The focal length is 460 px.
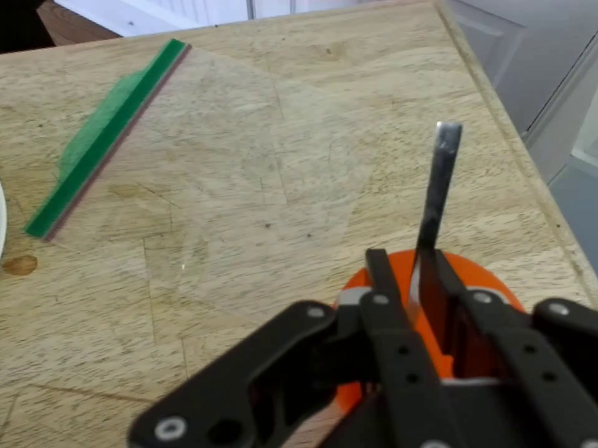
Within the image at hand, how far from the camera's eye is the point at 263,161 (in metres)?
0.29

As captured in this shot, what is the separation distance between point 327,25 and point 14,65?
0.22 meters

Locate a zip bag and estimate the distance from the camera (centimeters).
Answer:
(238, 174), 28.6 centimeters

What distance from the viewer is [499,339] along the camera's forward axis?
0.10m

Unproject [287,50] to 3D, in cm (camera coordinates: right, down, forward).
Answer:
(-0.8, -12.6, 33.4)

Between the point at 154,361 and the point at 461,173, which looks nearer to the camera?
the point at 154,361

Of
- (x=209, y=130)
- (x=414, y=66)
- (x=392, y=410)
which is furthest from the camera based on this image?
(x=414, y=66)

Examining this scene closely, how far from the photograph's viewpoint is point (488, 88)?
12.78 inches

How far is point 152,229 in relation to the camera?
268mm

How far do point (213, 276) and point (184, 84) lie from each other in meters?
0.14

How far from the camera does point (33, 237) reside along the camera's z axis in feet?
0.87

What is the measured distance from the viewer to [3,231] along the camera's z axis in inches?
9.80

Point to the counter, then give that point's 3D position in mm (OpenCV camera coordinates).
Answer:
[382,49], at (62, -130, 337)

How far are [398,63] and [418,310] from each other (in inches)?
8.80

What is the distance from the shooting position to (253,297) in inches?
9.81

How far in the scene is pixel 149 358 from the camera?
0.23m

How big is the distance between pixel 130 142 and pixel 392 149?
0.550 feet

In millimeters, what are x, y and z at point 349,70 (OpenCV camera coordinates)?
(37, -110, 327)

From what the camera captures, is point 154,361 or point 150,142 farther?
point 150,142
